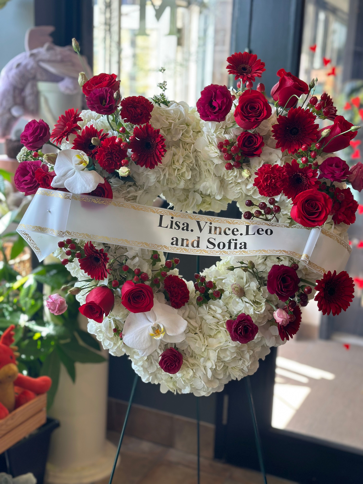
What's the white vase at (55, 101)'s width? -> 4.6 inches
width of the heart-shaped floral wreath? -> 21.1 inches
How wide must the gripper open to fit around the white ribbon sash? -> 2.6 inches
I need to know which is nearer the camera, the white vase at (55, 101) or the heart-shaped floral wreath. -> the heart-shaped floral wreath
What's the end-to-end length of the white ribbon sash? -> 20.3 inches
